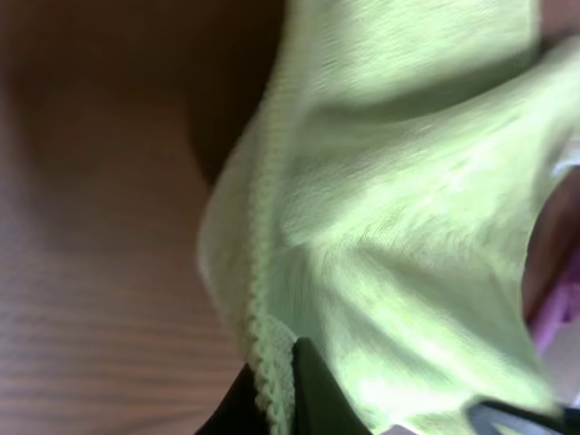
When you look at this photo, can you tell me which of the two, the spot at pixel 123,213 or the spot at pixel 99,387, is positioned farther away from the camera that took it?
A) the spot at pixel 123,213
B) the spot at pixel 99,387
B
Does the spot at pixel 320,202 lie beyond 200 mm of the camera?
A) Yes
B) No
B
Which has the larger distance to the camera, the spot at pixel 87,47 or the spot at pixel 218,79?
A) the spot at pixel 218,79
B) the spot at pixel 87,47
A
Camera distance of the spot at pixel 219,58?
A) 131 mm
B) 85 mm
A
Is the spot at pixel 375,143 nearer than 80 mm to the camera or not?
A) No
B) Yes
A
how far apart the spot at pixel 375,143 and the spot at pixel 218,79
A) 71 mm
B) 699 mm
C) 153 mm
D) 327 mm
A
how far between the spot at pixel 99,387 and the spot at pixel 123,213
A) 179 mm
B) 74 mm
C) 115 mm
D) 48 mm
B
